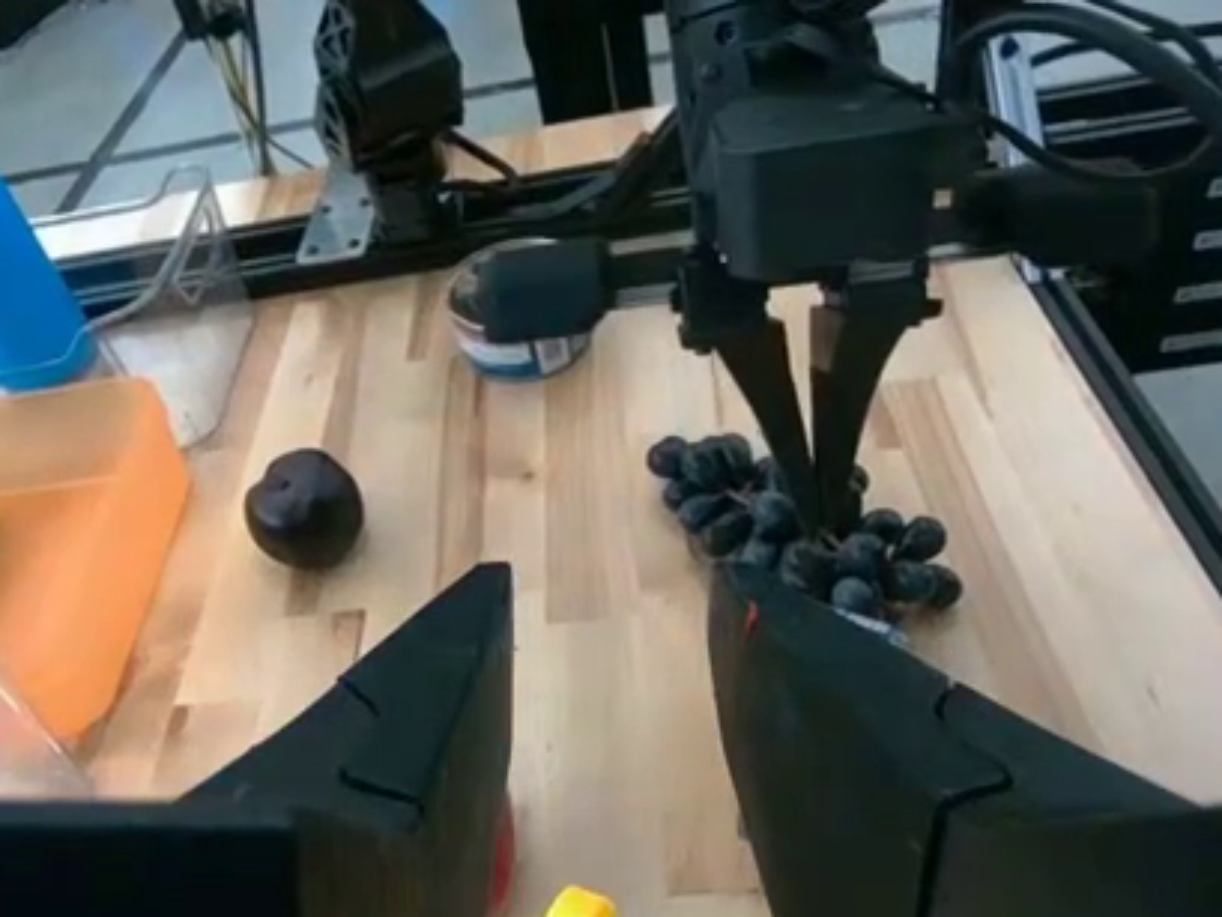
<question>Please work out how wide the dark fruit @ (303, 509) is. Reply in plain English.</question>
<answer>Width-wise, the dark fruit @ (303, 509) comes in at 0.057 meters.</answer>
